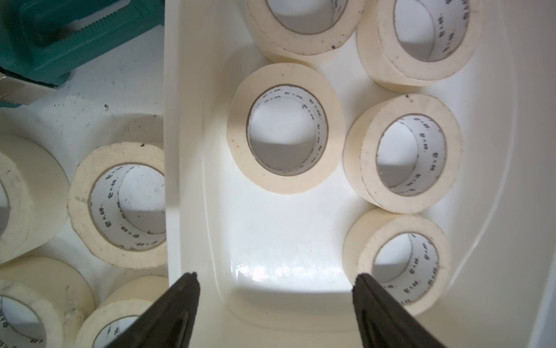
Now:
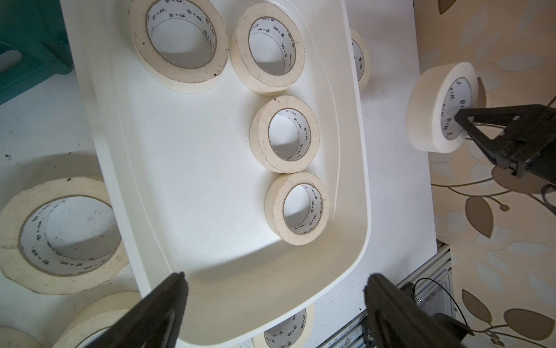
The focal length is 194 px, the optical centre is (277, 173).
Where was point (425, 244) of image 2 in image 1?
out of view
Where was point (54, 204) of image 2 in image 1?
[129, 166]
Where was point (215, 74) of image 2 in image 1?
[333, 46]
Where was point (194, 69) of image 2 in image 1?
[307, 36]
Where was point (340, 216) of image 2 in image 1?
[459, 299]
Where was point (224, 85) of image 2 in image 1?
[336, 67]
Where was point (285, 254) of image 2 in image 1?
hidden
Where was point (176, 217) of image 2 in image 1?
[237, 218]
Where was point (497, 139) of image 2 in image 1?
out of view
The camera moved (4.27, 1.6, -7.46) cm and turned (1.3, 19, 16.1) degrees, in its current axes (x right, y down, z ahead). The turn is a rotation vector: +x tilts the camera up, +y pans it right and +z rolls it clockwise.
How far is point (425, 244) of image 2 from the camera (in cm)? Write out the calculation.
Same point in image 1: out of view, so can't triangulate
Depth ~ 55.5 cm
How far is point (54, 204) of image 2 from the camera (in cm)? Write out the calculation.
Same point in image 1: (129, 166)
Lens distortion: small
Without the rotation = (129, 166) rotated by (-1.3, -19, -16.1) degrees = (-7, 239)
Parallax in x = -7 - 54 = -61 px
Pixels from centre = -7 - 277 = -284 px
Depth = (focal length * move right - pixels from centre * move ahead) / parallax = (194 * 4.27 - (-284) * (-7.46)) / (-61) = (828.38 - 2118.64) / (-61) = -1290.26 / (-61) = 21.2 cm
